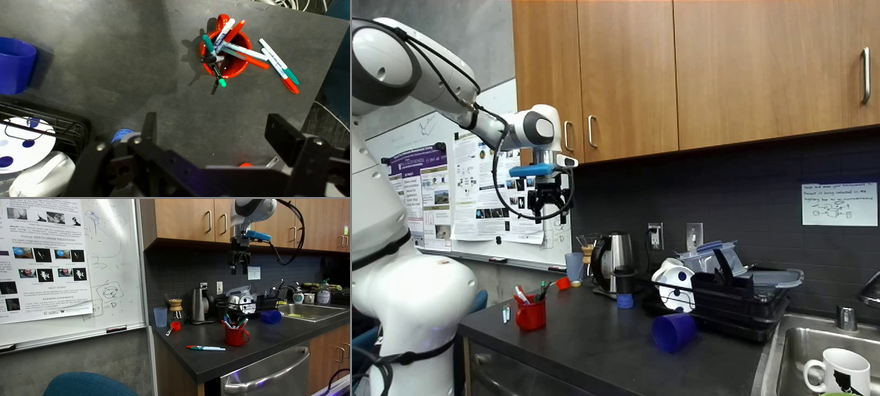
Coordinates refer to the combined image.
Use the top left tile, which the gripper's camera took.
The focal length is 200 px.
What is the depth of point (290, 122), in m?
0.511
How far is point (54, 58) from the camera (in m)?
0.438
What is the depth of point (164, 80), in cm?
46.5
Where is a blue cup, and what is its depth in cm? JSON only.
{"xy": [16, 68], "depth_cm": 38.0}
